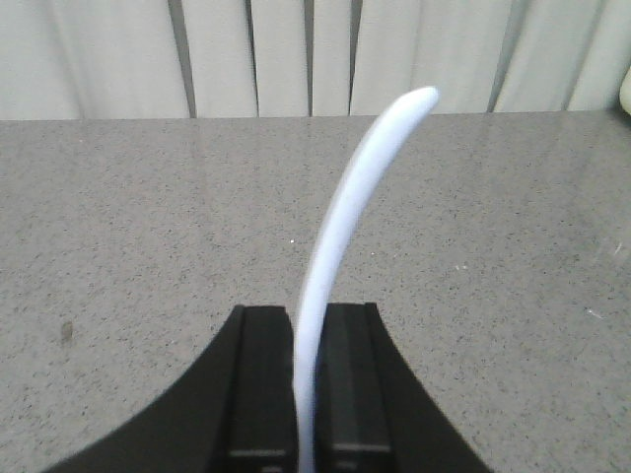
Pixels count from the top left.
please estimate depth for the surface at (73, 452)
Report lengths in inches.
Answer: I'd estimate 13.0 in.
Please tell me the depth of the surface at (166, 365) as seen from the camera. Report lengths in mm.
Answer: The camera is 404 mm from the surface at (166, 365).
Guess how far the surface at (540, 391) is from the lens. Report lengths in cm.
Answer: Roughly 39.5 cm from the viewpoint.
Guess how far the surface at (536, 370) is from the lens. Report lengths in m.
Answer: It's about 0.410 m away.
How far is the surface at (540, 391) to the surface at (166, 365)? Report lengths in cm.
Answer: Roughly 30.4 cm.
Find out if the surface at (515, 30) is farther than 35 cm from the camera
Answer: Yes
